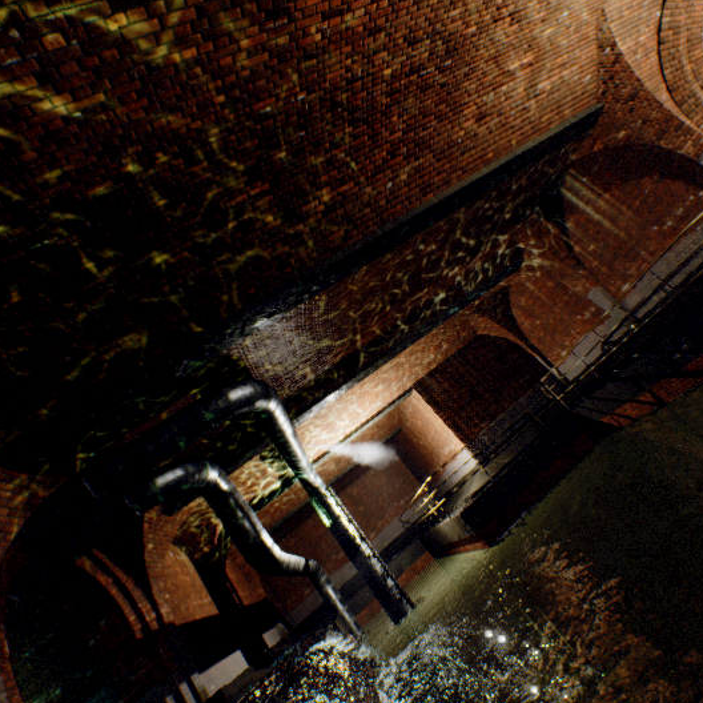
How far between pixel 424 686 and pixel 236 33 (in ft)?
74.3

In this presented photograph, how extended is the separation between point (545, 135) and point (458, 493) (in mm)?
14042

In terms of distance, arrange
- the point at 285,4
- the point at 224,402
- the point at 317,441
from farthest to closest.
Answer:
the point at 317,441 > the point at 224,402 > the point at 285,4

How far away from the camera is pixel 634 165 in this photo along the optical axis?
9778 mm

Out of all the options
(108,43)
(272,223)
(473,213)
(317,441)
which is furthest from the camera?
(317,441)

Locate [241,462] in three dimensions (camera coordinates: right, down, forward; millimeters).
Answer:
(-2647, 2719, 10672)

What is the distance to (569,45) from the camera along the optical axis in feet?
23.2

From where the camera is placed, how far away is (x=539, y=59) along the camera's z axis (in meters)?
6.84

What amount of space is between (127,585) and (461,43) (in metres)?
11.0

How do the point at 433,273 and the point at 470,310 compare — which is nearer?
the point at 433,273

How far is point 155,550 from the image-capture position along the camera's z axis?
31.8 feet

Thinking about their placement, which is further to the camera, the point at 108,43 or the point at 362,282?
the point at 362,282

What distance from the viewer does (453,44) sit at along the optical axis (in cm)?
556

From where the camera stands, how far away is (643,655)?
31.2 feet

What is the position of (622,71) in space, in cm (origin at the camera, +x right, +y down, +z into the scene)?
(536, -553, 799)

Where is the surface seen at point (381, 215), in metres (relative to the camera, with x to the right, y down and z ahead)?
(0.51, -2.23, 6.93)

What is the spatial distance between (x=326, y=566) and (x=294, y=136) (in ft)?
73.3

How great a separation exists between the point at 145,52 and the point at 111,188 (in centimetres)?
132

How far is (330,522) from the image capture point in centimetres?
1409

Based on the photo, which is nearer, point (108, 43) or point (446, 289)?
point (108, 43)

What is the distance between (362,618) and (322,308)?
56.6 ft

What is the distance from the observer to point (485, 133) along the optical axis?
7200 millimetres

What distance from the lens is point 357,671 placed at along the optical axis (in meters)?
11.4
